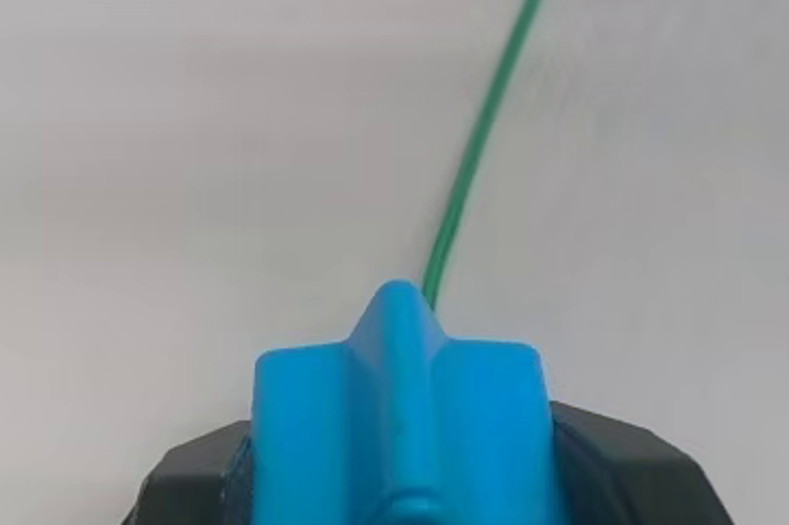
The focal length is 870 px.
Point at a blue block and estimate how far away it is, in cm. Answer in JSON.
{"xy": [406, 475], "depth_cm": 7.3}
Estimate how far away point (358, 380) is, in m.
0.09
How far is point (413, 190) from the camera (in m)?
0.14
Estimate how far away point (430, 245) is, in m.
0.13
